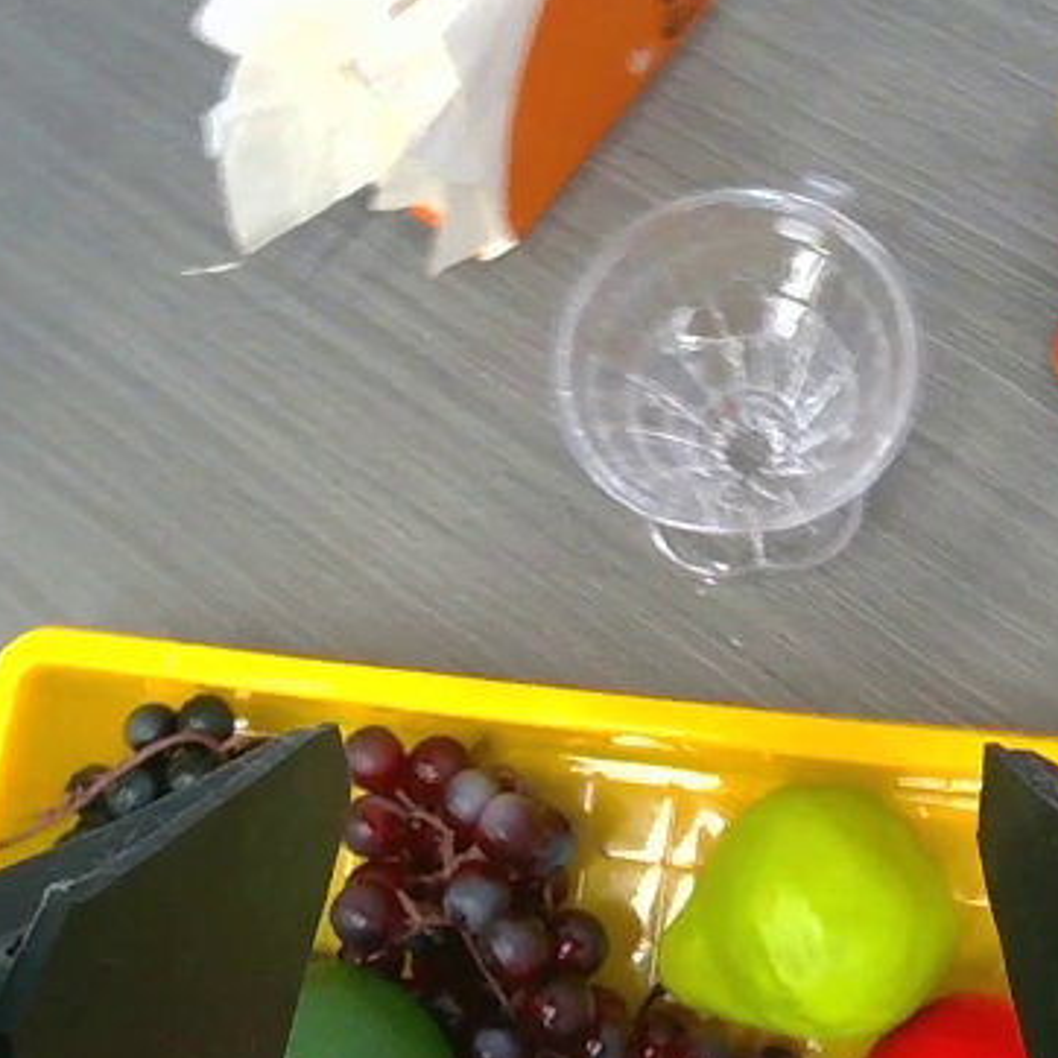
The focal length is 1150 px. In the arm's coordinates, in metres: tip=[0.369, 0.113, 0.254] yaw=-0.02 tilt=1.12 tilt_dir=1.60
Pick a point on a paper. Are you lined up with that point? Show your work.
Paper: pixel (375, 45)
Spot straight below the gripper: (735, 849)
Error right in the picture ≈ -0.097 m
Error up in the picture ≈ 0.219 m
Picture right, in the arm's axes = (cos(yaw), sin(yaw)) = (cos(-0.02), sin(-0.02)) = (1.000, -0.020)
Picture up, in the arm's axes = (-sin(yaw), cos(yaw)) = (0.020, 1.000)
Move = error right × picture right + error up × picture up = -0.097 × (1.000, -0.020) + 0.219 × (0.020, 1.000) = (-0.093, 0.221) m
Goal = tip + move = (0.369, 0.113) + (-0.093, 0.221) = (0.276, 0.334) m
Length of the move = √((-0.093)² + 0.221²) = 0.240 m
Lined up (within 0.02 m)? 0.240 ≥ 0.02, so no
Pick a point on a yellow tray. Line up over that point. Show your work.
Yellow tray: pixel (650, 775)
Spot straight below the gripper: (735, 849)
Error right in the picture ≈ -0.032 m
Error up in the picture ≈ 0.027 m
Picture right, in the arm's axes = (cos(yaw), sin(yaw)) = (cos(-0.02), sin(-0.02)) = (1.000, -0.020)
Picture up, in the arm's axes = (-sin(yaw), cos(yaw)) = (0.020, 1.000)
Move = error right × picture right + error up × picture up = -0.032 × (1.000, -0.020) + 0.027 × (0.020, 1.000) = (-0.031, 0.028) m
Goal = tip + move = (0.369, 0.113) + (-0.031, 0.028) = (0.338, 0.141) m
Length of the move = √((-0.031)² + 0.028²) = 0.042 m
Already lined up (within 0.02 m)? 0.042 ≥ 0.02, so no
